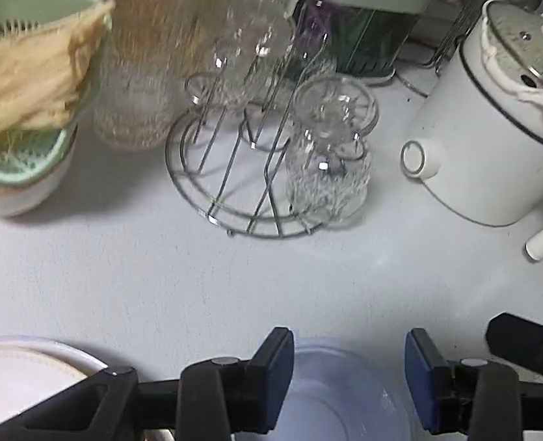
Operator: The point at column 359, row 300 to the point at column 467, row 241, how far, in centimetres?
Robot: around 14.9 centimetres
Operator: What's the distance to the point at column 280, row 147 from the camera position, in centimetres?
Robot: around 46.3 centimetres
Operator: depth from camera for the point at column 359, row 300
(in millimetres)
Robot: around 391 millimetres
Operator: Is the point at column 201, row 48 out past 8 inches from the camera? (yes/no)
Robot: yes
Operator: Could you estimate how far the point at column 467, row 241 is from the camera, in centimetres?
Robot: around 46.1 centimetres
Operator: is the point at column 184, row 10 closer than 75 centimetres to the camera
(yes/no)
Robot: yes
